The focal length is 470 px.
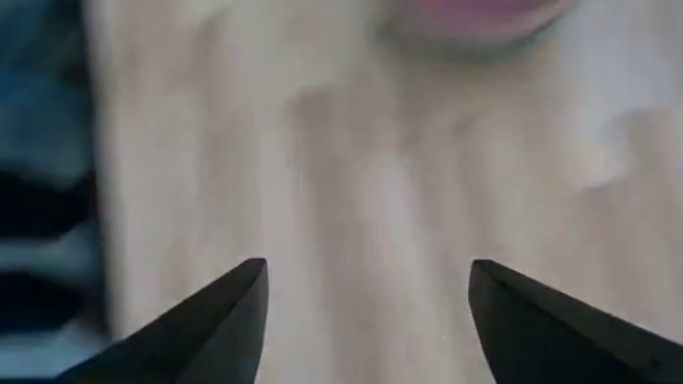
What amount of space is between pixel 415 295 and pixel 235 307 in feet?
0.873

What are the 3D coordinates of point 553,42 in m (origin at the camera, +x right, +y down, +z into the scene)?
(0.155, -0.109, 0.346)

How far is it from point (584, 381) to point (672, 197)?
0.307 meters

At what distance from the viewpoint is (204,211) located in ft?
1.235

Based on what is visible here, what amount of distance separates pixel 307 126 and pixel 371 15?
0.105m

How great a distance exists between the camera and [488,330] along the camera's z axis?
96mm

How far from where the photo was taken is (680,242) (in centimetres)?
30.6

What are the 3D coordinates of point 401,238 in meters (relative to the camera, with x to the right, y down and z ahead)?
(0.043, 0.034, 0.339)

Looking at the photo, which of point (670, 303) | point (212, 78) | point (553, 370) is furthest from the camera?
point (212, 78)

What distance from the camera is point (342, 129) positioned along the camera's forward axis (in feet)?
1.197

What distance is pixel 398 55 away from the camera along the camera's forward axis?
0.368 m

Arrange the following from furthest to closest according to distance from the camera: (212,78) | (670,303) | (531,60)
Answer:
(212,78) > (531,60) > (670,303)

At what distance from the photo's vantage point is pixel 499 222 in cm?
32.8

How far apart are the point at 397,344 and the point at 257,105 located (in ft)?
0.711

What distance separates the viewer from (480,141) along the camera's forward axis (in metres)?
0.342

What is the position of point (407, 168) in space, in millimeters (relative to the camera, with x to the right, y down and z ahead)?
(49, -17, 349)

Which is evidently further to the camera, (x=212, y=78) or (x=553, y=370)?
(x=212, y=78)

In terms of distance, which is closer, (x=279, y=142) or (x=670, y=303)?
(x=670, y=303)

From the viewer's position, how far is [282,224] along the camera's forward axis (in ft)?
1.180

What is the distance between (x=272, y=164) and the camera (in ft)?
1.217

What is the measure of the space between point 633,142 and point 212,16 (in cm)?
34.6

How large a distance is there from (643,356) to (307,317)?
29.5 centimetres

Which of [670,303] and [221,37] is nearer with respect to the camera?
[670,303]
